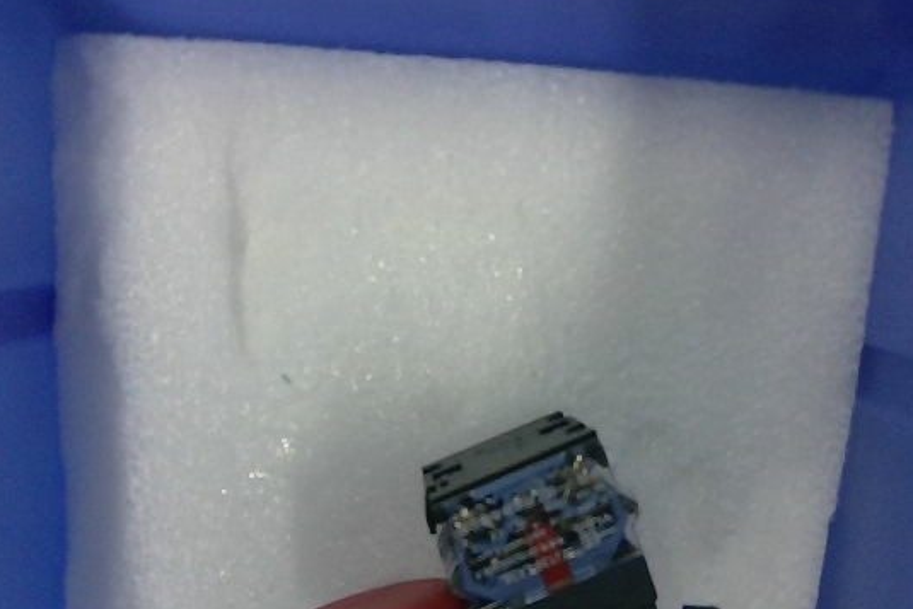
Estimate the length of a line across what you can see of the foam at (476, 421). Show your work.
Actual span ~ 18.9 cm
Edge pixels: (61, 400), (844, 441)
Span in the image = sqrt((844 - 61)**2 + (441 - 400)**2) = 784 px
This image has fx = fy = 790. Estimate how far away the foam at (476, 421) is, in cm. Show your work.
Depth = focal length * actual span / span in the image = 790 * 18.9 / 784 = 19.0 cm
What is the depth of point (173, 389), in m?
0.19
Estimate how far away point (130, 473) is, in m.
0.19
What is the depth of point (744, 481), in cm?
19.5
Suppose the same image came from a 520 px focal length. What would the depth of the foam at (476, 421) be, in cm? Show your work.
Depth = focal length * actual span / span in the image = 520 * 18.9 / 784 = 12.5 cm
